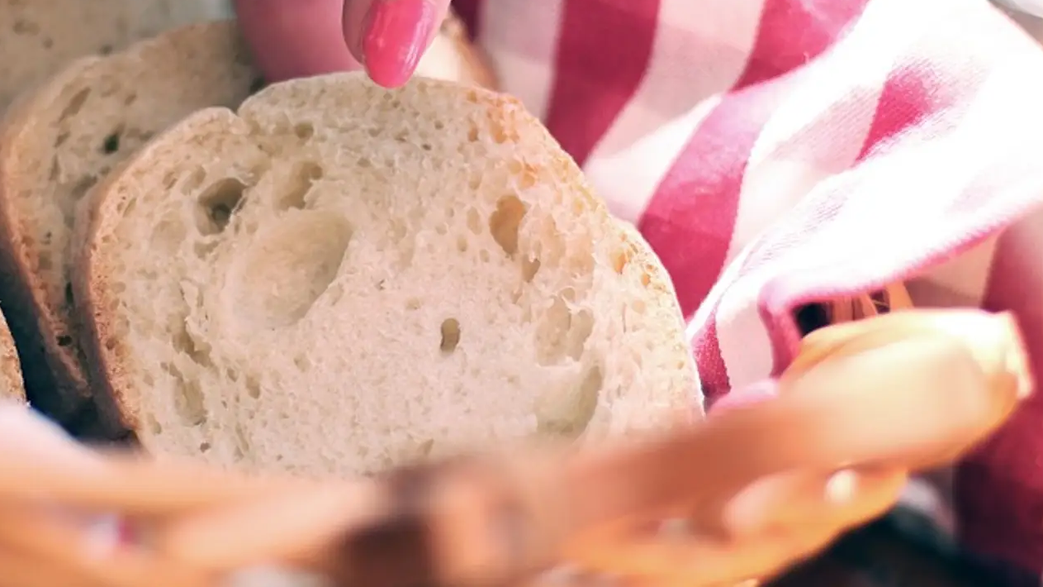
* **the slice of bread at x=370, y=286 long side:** 3.3 inches
